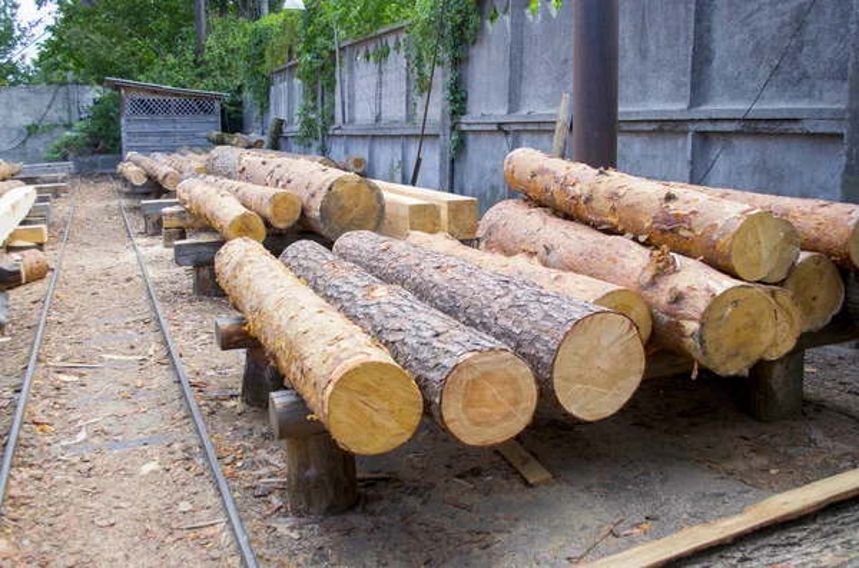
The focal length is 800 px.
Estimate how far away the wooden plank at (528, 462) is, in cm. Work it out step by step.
Opposite edges: (503, 442), (545, 484)
True span: about 33.9 cm
Span in pixels = sqrt((545 - 503)^2 + (484 - 442)^2) = 59 px
Distance from the camera = focal length * true span / span in pixels = 800 * 33.9 / 59 = 459.7 cm
